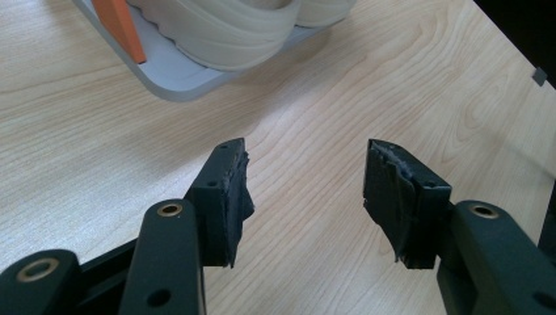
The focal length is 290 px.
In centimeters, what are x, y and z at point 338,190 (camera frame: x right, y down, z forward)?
(4.5, 2.5, 21.3)

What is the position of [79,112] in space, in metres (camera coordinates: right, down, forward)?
(-0.115, -0.026, 0.164)

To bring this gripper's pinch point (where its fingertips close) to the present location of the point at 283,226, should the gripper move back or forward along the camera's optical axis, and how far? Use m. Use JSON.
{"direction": "forward", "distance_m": 0.074}

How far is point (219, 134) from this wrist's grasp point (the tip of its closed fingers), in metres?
0.097

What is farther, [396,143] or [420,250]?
[396,143]

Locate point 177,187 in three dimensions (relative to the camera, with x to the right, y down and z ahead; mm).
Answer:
(-60, 17, 169)

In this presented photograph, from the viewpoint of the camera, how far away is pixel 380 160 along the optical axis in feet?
0.305

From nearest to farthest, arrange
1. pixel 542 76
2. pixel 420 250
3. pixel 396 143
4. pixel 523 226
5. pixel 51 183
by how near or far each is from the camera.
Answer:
pixel 420 250 < pixel 51 183 < pixel 396 143 < pixel 523 226 < pixel 542 76

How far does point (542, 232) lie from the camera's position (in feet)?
0.963

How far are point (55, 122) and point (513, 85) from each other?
53.0 centimetres

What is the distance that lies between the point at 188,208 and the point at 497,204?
1.061ft

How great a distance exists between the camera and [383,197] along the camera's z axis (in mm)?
92

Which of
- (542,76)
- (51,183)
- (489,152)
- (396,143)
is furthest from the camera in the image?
(542,76)

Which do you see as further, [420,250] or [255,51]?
[255,51]

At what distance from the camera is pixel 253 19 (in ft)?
0.545

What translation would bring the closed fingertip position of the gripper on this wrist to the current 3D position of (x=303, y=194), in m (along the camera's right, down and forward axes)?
(0.008, 0.024, 0.089)

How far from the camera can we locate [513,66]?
1.417 ft

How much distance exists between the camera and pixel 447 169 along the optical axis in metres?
0.273

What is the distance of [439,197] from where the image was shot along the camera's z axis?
7.1 cm

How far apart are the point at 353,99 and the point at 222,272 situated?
184 mm

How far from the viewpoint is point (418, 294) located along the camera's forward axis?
0.205 metres

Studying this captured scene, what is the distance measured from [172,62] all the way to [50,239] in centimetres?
12.2

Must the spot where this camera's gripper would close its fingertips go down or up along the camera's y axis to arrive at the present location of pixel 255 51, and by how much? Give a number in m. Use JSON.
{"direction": "up", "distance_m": 0.071}

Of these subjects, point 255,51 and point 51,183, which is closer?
point 51,183

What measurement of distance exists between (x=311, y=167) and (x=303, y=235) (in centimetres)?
5.1

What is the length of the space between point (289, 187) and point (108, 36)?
0.154 metres

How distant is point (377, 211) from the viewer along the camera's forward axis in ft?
0.315
